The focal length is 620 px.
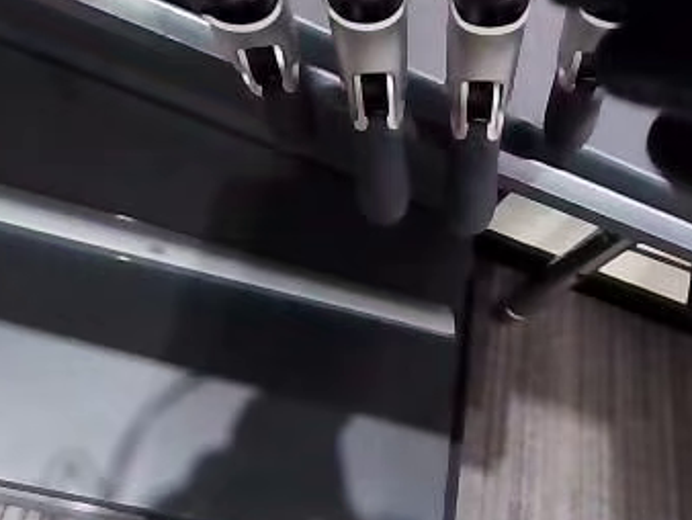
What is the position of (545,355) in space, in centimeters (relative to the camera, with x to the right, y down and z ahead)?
(24.5, 11.7, 72.7)

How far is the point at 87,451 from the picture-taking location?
445 mm

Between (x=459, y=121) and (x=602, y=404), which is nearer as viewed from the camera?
(x=459, y=121)

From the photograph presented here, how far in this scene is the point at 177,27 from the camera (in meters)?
0.19

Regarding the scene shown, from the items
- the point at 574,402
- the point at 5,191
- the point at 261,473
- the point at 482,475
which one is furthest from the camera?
the point at 574,402

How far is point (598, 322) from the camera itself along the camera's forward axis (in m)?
0.77

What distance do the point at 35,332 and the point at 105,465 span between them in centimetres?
10.6

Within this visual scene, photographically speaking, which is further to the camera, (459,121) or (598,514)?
(598,514)

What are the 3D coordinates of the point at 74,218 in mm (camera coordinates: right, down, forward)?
(-200, -30, 513)

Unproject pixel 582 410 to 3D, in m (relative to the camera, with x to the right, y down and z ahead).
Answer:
(0.284, 0.182, 0.703)

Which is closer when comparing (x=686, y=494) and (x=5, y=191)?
(x=5, y=191)

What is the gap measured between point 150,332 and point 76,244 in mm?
86

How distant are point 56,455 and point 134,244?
161 mm

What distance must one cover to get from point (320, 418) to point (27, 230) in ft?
0.83

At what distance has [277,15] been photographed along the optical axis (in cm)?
12.3

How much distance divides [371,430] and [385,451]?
0.02 metres

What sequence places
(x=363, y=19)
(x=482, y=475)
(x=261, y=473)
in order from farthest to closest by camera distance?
1. (x=482, y=475)
2. (x=261, y=473)
3. (x=363, y=19)

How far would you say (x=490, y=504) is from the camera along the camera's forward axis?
0.63m

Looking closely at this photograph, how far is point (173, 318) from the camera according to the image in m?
0.50

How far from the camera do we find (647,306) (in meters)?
0.78

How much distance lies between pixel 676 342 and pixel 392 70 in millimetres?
788

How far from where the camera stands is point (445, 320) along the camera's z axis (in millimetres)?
552

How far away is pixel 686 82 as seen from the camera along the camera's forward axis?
59mm
